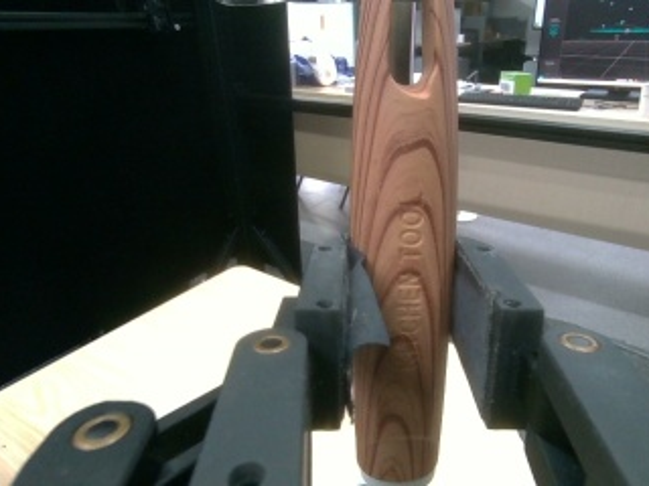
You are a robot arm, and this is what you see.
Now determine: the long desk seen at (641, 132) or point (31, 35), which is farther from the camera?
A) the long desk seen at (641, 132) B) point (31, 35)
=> B
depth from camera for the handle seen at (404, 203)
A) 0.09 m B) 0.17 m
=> A
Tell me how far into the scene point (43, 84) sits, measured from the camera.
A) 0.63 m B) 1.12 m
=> B
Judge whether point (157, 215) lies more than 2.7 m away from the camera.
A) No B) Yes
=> A
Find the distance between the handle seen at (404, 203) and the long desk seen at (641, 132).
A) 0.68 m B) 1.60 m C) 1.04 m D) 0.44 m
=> C
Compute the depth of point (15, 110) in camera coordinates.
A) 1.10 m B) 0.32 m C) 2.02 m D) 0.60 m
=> A
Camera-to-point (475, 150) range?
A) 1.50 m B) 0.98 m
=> A
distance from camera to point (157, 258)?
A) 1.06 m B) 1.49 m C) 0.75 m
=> B
